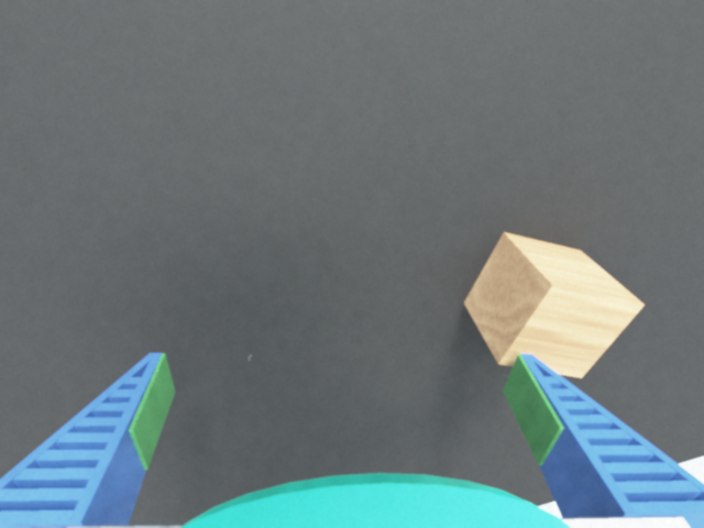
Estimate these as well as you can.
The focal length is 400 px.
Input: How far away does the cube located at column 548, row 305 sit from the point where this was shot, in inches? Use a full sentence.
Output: The cube located at column 548, row 305 is at a depth of 4.5 inches.
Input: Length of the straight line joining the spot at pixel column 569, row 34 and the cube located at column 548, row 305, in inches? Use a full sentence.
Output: From the spot at pixel column 569, row 34 to the cube located at column 548, row 305 it is 2.8 inches.
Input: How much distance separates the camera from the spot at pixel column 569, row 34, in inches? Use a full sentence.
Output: The spot at pixel column 569, row 34 sits 4.2 inches from the camera.
